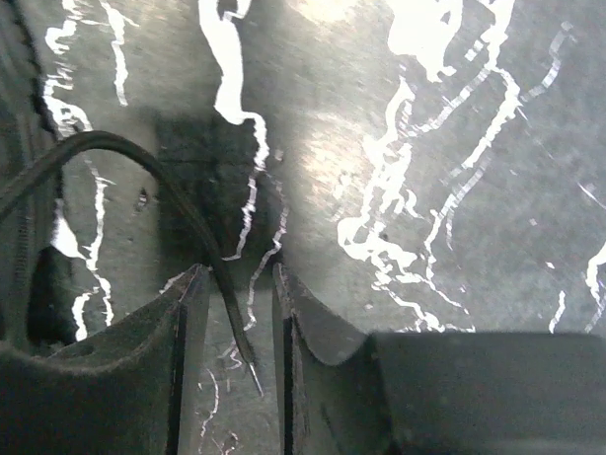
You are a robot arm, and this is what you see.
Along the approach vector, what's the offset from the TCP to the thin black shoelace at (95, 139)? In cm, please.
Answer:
1.9
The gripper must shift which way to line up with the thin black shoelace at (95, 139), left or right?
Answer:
left
